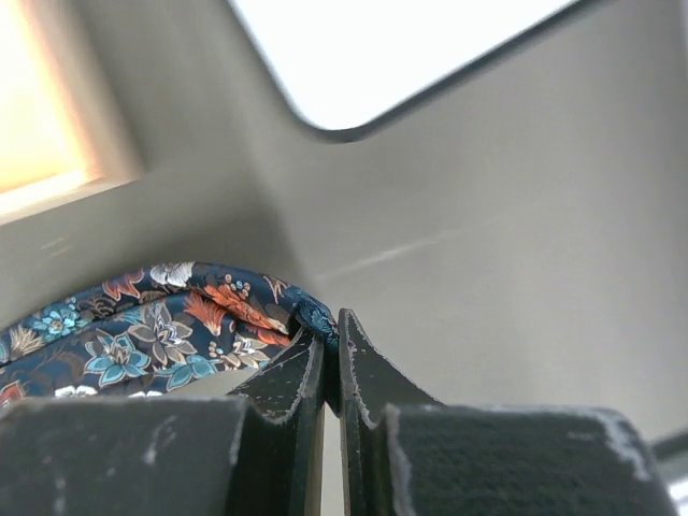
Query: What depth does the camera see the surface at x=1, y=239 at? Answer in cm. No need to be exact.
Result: 20
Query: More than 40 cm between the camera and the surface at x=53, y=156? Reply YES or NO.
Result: NO.
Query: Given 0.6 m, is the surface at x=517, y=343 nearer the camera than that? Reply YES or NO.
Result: YES.
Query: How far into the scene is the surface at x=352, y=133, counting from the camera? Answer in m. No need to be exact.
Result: 0.18
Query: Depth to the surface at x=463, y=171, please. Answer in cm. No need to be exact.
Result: 22
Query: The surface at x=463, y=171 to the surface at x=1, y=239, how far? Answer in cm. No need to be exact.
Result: 23
